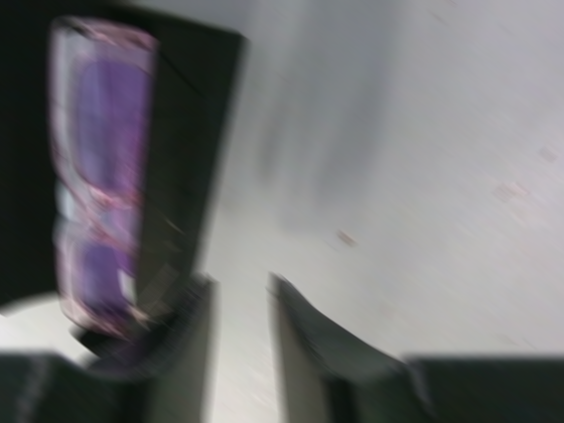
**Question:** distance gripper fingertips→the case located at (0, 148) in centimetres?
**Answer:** about 11.8 centimeters

